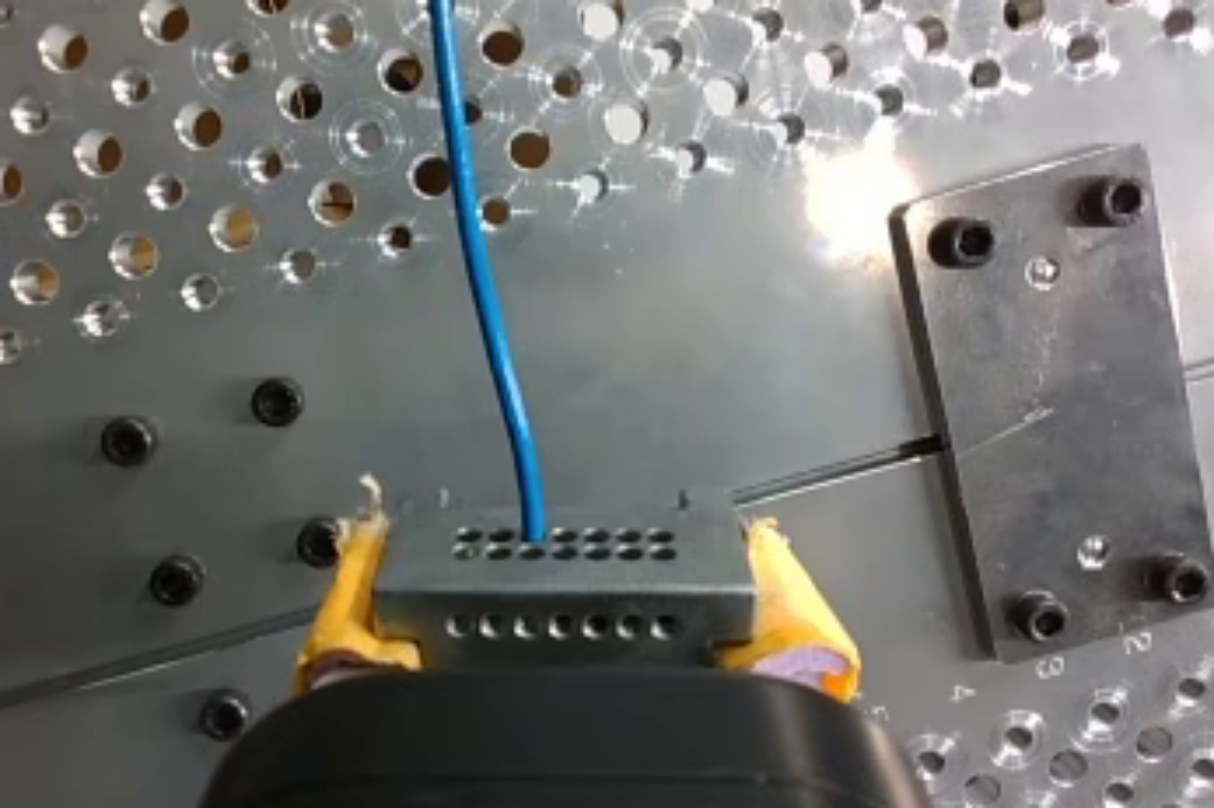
the black plate at pixel (1054, 397) maximum length ... 10.0 cm
the grey connector at pixel (572, 610) depth value ... 11.4 cm
the black plate at pixel (1054, 397) width (real) ... 5.1 cm
